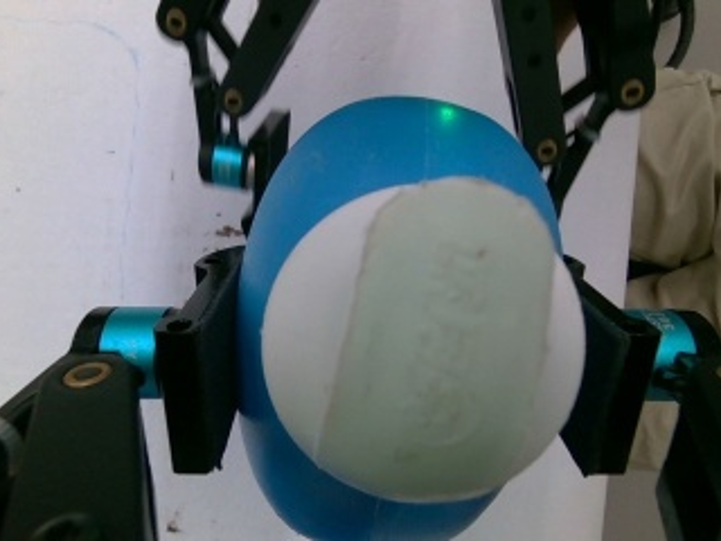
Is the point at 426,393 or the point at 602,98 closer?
the point at 426,393

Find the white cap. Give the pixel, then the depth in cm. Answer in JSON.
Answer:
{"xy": [422, 343], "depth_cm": 6.2}

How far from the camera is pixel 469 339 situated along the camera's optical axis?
0.203ft

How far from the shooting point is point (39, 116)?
283mm

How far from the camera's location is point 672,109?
1.357 feet

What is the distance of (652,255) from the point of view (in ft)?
1.579

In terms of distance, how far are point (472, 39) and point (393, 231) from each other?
0.277 metres

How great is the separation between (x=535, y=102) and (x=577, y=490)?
25.7 centimetres

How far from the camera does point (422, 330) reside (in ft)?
0.202

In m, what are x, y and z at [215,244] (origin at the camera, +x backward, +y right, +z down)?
(-0.287, -0.086, -0.015)

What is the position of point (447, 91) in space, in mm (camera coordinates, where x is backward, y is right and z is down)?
(-295, 52, -107)

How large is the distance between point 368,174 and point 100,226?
0.858ft

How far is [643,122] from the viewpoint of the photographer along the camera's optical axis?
0.412 meters

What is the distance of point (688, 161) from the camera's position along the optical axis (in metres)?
0.410

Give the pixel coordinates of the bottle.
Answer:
(314, 226)

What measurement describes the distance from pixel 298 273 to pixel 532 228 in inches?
1.23

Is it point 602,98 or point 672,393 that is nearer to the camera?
point 672,393

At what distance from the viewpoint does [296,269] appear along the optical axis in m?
0.067

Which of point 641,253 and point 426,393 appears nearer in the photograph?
point 426,393
